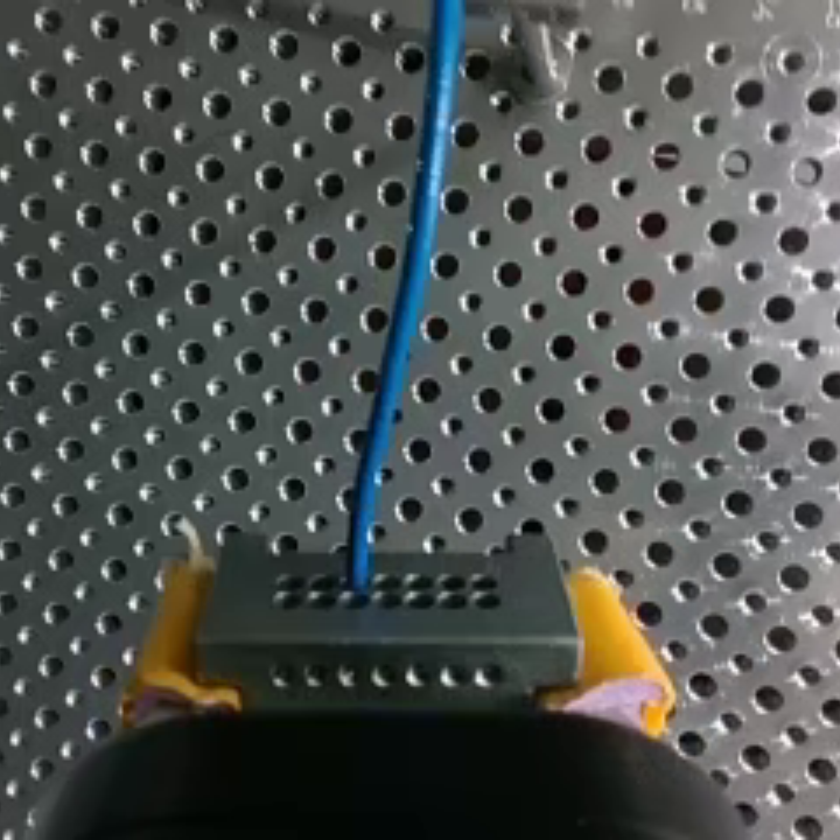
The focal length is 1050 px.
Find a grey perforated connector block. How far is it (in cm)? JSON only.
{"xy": [456, 638], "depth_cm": 10.8}
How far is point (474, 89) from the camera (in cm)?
32.1
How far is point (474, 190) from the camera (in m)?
0.326
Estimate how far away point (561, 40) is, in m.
0.315
